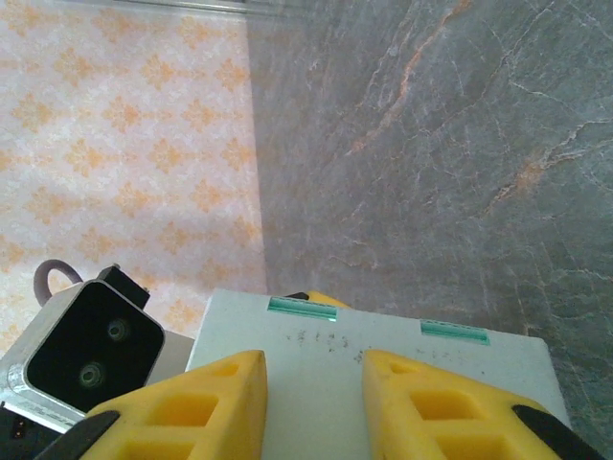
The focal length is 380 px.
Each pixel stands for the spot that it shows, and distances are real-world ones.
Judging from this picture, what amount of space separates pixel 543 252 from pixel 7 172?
70.3cm

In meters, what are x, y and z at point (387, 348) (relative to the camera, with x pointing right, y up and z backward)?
(0.021, -0.034, -0.103)

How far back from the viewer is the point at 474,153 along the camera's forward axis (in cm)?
19.8

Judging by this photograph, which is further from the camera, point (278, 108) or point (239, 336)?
point (278, 108)

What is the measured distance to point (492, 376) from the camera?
0.100 m

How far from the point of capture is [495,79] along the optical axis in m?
0.181

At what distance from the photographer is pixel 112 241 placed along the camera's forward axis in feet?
2.056

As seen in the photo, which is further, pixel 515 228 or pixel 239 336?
pixel 515 228

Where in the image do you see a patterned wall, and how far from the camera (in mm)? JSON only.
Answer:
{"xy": [124, 144], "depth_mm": 623}

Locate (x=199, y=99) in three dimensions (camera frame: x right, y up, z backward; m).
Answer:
(-0.195, 0.225, -0.658)

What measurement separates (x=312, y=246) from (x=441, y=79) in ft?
0.859

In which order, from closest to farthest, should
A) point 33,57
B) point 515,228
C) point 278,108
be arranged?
point 515,228
point 278,108
point 33,57

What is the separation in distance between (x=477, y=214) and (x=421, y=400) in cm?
15.2

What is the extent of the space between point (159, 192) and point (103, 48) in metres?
0.244

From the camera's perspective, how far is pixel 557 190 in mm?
157

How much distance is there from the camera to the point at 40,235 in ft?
1.935

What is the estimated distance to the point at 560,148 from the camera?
15.4 cm

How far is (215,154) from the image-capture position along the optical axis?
67.6 cm
